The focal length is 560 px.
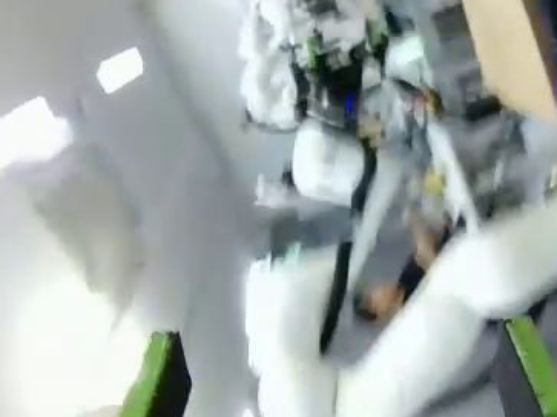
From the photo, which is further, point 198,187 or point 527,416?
point 198,187

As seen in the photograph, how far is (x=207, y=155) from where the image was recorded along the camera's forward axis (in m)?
5.83

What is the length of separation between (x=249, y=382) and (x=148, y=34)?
3573 millimetres

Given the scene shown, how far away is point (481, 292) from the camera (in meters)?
0.69

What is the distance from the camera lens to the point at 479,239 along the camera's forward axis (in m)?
0.71

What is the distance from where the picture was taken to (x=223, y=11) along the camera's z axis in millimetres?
5755

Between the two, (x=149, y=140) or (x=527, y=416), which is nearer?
(x=527, y=416)

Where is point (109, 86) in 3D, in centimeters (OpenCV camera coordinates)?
(-127.8, -91.1, 402.7)

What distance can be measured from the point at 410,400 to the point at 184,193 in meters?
4.13

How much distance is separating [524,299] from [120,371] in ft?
7.97

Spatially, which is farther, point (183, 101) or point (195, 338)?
point (183, 101)

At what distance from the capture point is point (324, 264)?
0.88m

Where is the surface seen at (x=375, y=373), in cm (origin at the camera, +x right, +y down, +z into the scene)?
(13.3, 23.0, 74.7)

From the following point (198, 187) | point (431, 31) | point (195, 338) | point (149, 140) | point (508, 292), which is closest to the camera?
point (508, 292)

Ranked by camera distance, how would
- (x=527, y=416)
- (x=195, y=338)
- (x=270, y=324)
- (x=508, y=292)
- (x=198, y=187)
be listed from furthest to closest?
(x=198, y=187)
(x=195, y=338)
(x=270, y=324)
(x=508, y=292)
(x=527, y=416)

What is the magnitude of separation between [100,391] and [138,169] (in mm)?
1918

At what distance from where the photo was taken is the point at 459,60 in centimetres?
213.9

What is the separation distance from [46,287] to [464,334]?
216.8cm

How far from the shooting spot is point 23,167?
2.58 metres

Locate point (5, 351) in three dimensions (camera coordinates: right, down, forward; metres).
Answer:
(-1.077, 0.565, 1.979)

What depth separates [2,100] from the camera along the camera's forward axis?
2590 millimetres

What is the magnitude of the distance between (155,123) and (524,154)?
10.667ft

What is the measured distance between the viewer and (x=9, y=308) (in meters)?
2.12
